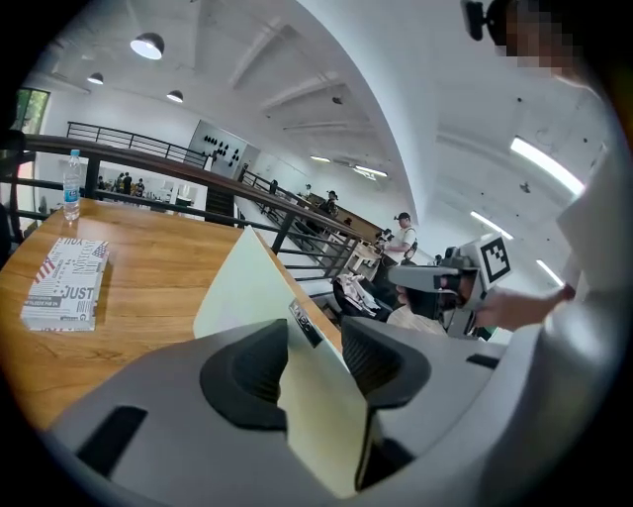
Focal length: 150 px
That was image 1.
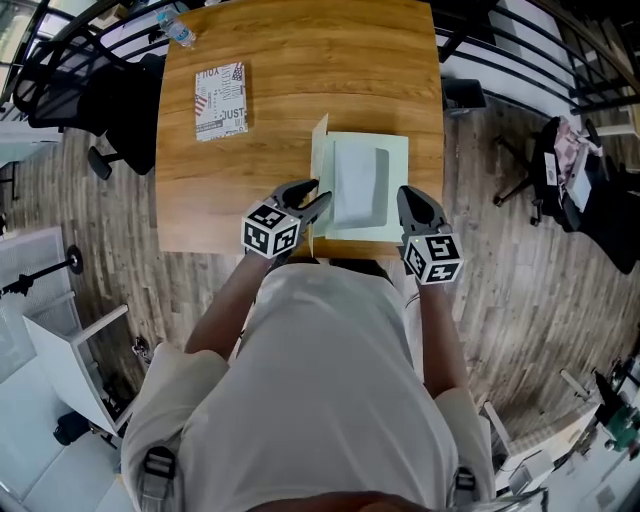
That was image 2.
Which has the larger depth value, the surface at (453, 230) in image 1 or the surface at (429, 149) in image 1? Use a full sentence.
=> Of the surface at (453, 230) in image 1 and the surface at (429, 149) in image 1, the more distant from the viewpoint is the surface at (453, 230) in image 1.
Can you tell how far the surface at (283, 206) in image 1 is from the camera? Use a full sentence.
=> The camera's distance to the surface at (283, 206) in image 1 comes out to 1.1 m.
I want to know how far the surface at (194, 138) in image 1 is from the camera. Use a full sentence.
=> The camera depth at the surface at (194, 138) in image 1 is 4.0 m.
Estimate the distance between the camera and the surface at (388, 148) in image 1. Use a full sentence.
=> The depth of the surface at (388, 148) in image 1 is 1.6 m.
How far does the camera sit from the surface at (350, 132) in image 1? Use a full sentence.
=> The surface at (350, 132) in image 1 is at a depth of 3.7 m.
